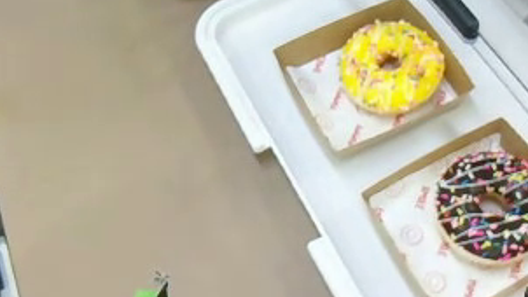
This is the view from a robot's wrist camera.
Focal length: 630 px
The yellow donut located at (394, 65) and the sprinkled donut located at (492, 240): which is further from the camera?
the yellow donut
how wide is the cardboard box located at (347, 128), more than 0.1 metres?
yep
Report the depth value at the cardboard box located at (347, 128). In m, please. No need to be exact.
0.57 metres
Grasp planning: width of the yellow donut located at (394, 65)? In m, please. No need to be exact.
0.09 metres
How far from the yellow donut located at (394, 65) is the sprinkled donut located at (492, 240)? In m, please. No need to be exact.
0.19 metres
